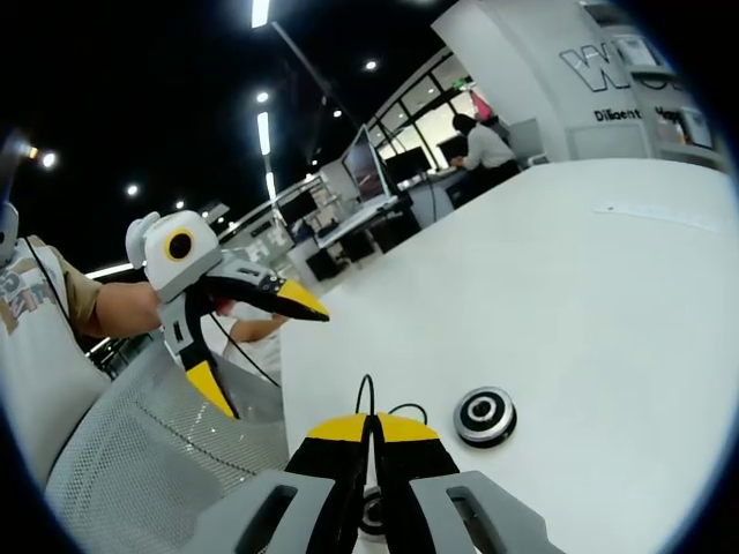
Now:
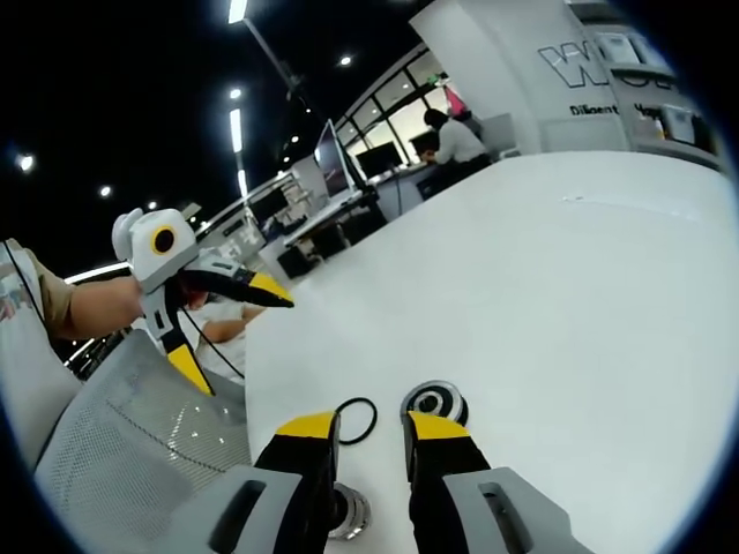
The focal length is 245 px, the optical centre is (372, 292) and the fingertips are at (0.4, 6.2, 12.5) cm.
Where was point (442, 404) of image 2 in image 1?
[495, 410]
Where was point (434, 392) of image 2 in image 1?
[488, 398]
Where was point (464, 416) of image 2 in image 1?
[513, 423]
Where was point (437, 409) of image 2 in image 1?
[489, 414]
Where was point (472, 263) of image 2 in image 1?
[512, 273]
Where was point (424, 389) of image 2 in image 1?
[477, 394]
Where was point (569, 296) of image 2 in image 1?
[605, 307]
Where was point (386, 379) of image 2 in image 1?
[434, 385]
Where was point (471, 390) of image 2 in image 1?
[519, 397]
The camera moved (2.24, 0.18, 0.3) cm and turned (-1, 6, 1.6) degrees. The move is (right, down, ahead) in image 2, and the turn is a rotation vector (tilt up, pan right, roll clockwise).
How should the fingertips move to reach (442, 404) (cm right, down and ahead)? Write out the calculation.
In image 1: (495, 410)
Lens distortion: too large to triangulate
Depth by eye ~ 13.7 cm
Right of the camera ~ 4.4 cm
Down from the camera ~ 7.0 cm
From the fingertips = (right, down, depth) - fingertips = (4.4, 7.0, 13.7) - (0.4, 6.2, 12.5) = (4.0, 0.8, 1.2) cm
If I closed now, would that point be between the fingertips? maybe
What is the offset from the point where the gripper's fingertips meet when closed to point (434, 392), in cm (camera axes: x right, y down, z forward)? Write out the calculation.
In image 1: (488, 398)
Lens distortion: too large to triangulate
Depth by eye ~ 14.7 cm
Right of the camera ~ 4.1 cm
Down from the camera ~ 6.5 cm
From the fingertips = (right, down, depth) - fingertips = (4.1, 6.5, 14.7) - (0.4, 6.2, 12.5) = (3.7, 0.3, 2.2) cm
If I closed now, would that point be between the fingertips? no
